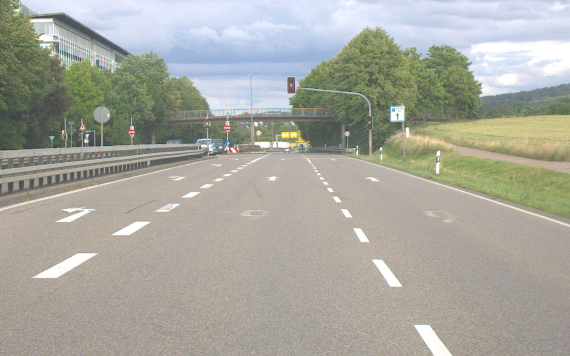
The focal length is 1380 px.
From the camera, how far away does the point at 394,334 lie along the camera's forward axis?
1067 cm

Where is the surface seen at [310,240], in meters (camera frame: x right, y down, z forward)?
(0.37, 0.89, 19.95)

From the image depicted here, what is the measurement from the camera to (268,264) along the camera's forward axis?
16286 millimetres

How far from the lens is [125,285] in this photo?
45.9 ft

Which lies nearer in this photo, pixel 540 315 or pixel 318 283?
pixel 540 315

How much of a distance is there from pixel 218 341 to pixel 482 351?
191 cm

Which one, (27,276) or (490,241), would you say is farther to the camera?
(490,241)

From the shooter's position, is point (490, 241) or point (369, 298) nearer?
point (369, 298)

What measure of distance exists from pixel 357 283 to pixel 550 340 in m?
4.01

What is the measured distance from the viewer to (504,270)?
15791mm

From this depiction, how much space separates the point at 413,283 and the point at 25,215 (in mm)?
12919

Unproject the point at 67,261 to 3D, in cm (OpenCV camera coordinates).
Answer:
(-263, 100, 1672)

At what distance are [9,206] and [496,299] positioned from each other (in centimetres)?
1715

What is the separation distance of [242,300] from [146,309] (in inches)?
41.6

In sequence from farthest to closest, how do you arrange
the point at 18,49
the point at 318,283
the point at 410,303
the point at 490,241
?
1. the point at 18,49
2. the point at 490,241
3. the point at 318,283
4. the point at 410,303

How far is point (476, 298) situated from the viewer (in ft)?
42.7

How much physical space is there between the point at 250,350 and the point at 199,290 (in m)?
3.81

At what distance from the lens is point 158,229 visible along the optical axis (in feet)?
73.8

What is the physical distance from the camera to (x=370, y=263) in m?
16.7

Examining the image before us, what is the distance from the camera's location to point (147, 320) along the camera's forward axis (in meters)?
11.4

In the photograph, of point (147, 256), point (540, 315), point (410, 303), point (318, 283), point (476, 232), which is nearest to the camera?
point (540, 315)

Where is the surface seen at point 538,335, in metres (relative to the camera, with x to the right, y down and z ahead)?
(1.93, 1.19, 10.57)

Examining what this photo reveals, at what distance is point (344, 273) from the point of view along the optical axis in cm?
1521
